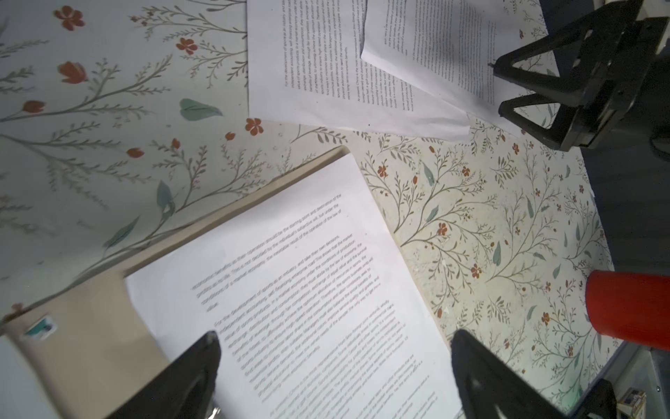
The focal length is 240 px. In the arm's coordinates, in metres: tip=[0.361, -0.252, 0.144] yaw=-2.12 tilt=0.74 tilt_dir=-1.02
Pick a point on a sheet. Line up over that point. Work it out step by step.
Sheet: at (296, 280)
Going straight down, the gripper lands at: (279, 297)
Offset right in the image ≈ 0.016 m
Offset up in the image ≈ 0.012 m
Image right, in the arm's axes = (cos(yaw), sin(yaw)) = (cos(-2.12), sin(-2.12)) = (-0.522, -0.853)
Image up, in the arm's axes = (-sin(yaw), cos(yaw)) = (0.853, -0.522)
Move = offset right · image right + offset up · image up = 0.016 · (-0.522, -0.853) + 0.012 · (0.853, -0.522) = (0.002, -0.020) m
New position = tip + move = (0.361, -0.252) + (0.002, -0.020) = (0.363, -0.272) m
Length of the move = √(0.002² + (-0.020)²) = 0.02010 m
Already lined up (within 0.02 m)? 0.02010 ≥ 0.02, so no
